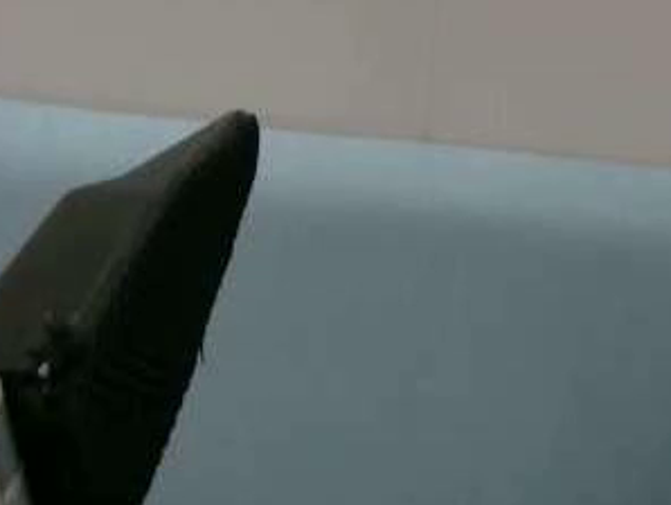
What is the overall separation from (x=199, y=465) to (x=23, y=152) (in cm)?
30.7

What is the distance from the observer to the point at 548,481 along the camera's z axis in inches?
33.36

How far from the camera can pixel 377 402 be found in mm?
834

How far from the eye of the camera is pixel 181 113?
2.705ft

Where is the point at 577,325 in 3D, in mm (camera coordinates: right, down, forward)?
(272, 64, 795)

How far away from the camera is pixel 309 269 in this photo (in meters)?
0.80

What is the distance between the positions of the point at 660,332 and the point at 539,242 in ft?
0.55

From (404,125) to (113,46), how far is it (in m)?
0.31

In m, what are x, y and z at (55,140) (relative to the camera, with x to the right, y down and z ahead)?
(-0.278, -0.088, 0.803)

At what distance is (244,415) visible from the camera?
2.783 ft

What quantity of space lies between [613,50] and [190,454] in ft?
1.90

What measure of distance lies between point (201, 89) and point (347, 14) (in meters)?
0.17

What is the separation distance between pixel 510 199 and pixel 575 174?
80 millimetres

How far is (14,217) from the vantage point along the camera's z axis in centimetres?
81.0

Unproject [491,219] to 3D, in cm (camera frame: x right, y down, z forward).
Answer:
(16.9, -2.6, 77.3)

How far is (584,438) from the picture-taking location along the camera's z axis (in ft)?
2.72

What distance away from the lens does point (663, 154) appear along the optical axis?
31.75 inches

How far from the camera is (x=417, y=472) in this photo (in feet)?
2.80
